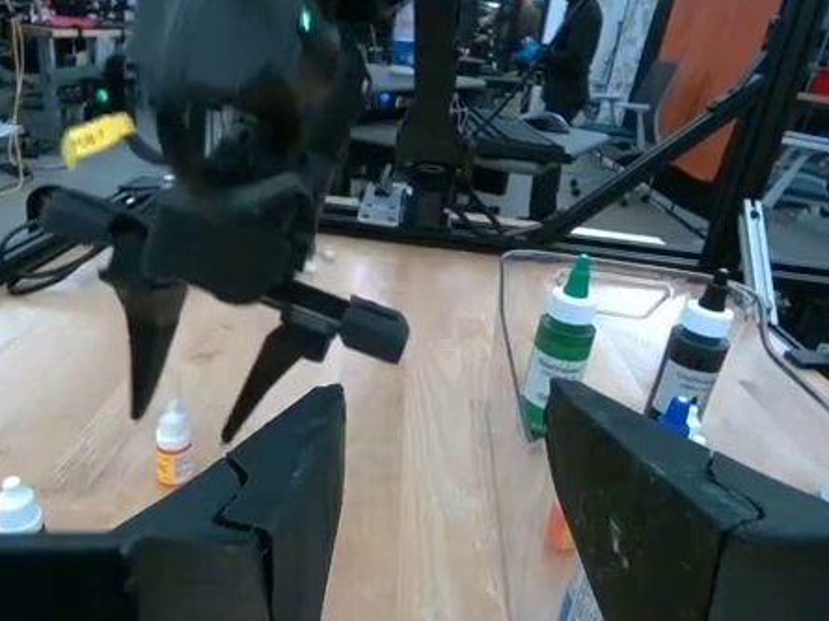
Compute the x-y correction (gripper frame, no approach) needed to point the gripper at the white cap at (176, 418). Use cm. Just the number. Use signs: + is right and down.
[-12.3, 11.9]

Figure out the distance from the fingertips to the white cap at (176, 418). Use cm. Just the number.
25.1

